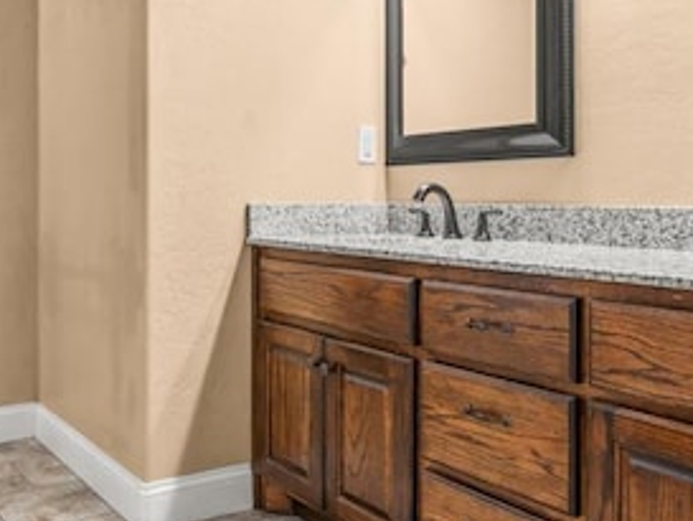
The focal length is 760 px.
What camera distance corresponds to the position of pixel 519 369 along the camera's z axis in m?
1.69

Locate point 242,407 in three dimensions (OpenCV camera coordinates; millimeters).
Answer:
(-358, 486, 2556)

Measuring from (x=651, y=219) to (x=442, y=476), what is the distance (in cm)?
84

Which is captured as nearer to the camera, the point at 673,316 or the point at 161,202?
the point at 673,316

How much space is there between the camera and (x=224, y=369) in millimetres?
2500

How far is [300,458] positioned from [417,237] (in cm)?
80

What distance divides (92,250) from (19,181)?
0.81 meters

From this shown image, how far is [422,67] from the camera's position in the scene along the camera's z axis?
8.71 ft

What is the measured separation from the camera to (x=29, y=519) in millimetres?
2376

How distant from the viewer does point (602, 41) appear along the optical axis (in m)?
2.18

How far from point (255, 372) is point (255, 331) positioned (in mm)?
135

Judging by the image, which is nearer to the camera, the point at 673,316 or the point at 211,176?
the point at 673,316

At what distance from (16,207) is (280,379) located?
158cm

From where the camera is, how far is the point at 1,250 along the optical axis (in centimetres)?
315

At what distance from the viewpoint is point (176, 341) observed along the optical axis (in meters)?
2.37

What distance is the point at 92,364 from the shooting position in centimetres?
269

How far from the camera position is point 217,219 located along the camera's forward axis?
2.42 metres

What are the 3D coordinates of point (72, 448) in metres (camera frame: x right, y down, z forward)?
(-1.05, 0.71, 2.83)

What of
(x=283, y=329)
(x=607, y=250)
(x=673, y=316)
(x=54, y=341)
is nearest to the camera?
(x=673, y=316)

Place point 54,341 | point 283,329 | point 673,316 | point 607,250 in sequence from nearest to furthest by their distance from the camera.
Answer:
point 673,316
point 607,250
point 283,329
point 54,341

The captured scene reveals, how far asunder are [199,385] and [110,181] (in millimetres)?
740

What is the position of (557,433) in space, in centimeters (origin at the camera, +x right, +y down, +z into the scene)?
(40, 34, 163)

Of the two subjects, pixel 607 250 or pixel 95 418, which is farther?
pixel 95 418
